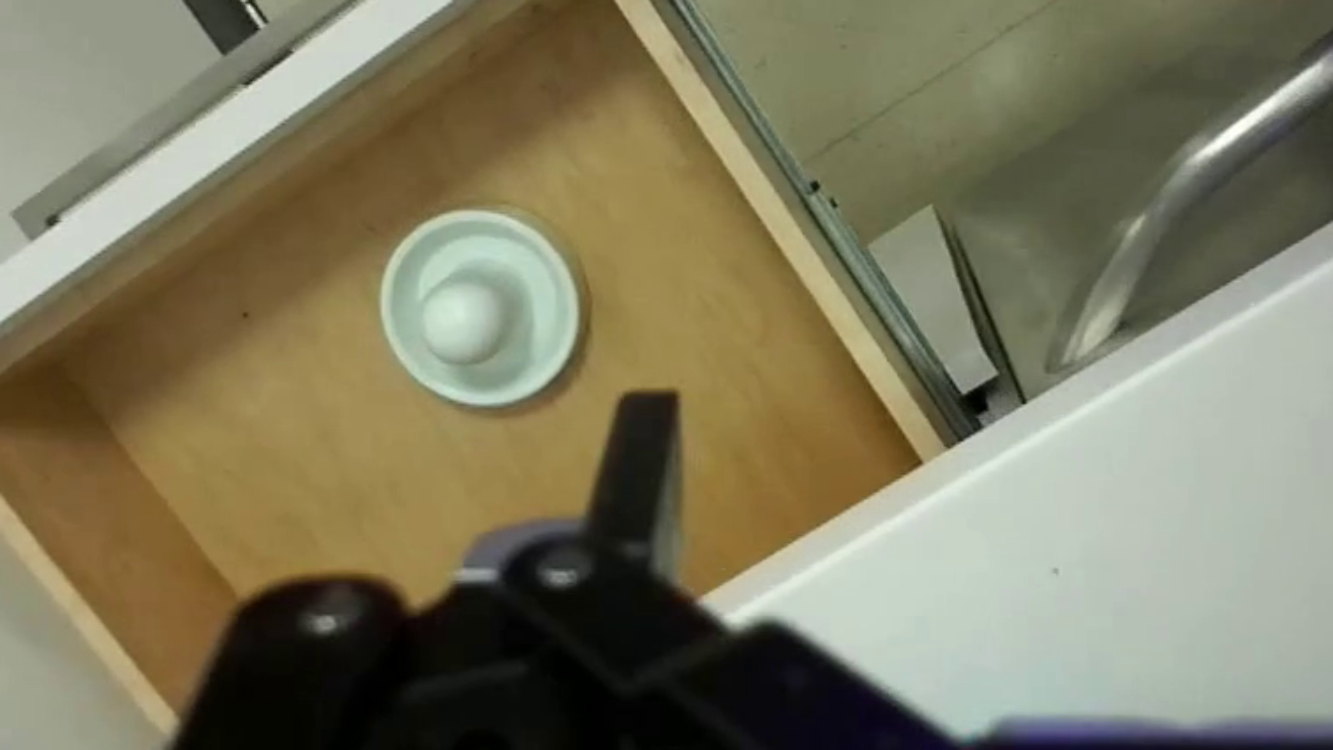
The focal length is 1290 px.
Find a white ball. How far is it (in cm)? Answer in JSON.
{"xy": [464, 311], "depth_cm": 63.8}
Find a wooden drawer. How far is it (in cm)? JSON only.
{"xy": [182, 420], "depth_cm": 68.0}
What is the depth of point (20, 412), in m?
0.639
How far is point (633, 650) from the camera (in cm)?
10.1
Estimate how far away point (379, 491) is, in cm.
68.5
